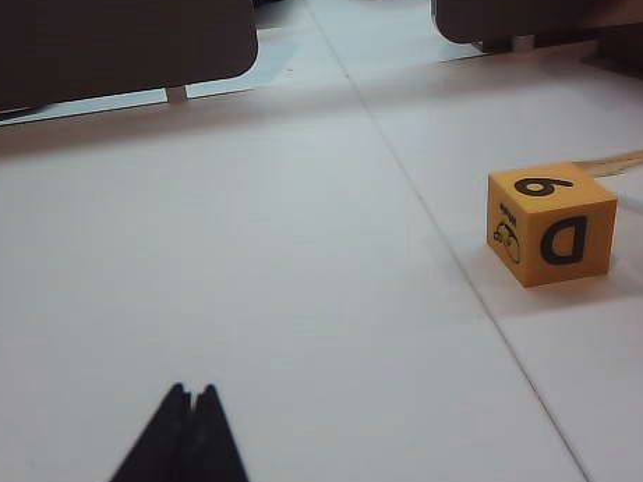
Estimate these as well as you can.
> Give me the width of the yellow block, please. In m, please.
0.076
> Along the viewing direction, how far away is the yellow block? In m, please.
0.355
